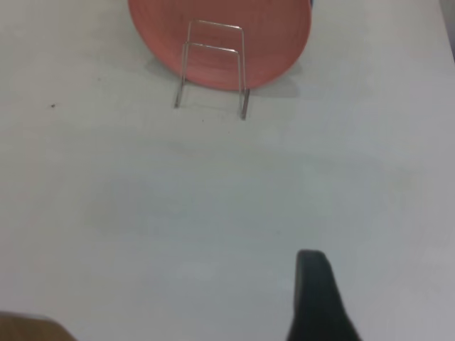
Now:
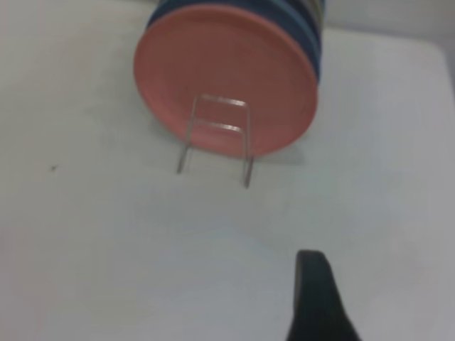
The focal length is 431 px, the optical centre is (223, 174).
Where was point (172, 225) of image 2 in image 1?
[171, 155]
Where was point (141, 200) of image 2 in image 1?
[140, 133]
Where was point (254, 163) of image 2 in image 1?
[250, 96]
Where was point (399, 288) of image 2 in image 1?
[392, 206]
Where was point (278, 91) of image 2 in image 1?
[271, 16]
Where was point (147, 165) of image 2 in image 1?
[144, 100]
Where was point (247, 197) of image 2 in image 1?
[243, 128]
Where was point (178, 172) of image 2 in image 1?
[175, 106]
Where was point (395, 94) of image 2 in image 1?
[387, 29]
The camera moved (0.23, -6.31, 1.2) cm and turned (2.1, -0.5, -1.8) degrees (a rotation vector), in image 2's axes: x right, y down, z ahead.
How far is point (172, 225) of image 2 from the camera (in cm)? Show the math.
Match in image 1: (171, 155)
Lens distortion: small
Without the rotation = (171, 155) rotated by (-2.1, 0.5, 1.8) degrees = (175, 169)
Shift in y = 169 - 225 = -56 px
Pixels from centre = 169 - 174 = -5 px
Depth = (focal length * move down - pixels from centre * move ahead) / shift = (431 * (-6.31) - (-5) * 1.2) / (-56) = (-2719.61 - (-6)) / (-56) = -2713.61 / (-56) = 48.5 cm
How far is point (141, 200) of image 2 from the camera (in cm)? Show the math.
Match in image 1: (140, 133)
Lens distortion: small
Without the rotation = (140, 133) rotated by (-2.1, 0.5, 1.8) degrees = (145, 146)
Shift in y = 146 - 200 = -54 px
Pixels from centre = 146 - 174 = -28 px
Depth = (focal length * move down - pixels from centre * move ahead) / shift = (431 * (-6.31) - (-28) * 1.2) / (-54) = (-2719.61 - (-33.6)) / (-54) = -2686.01 / (-54) = 49.7 cm
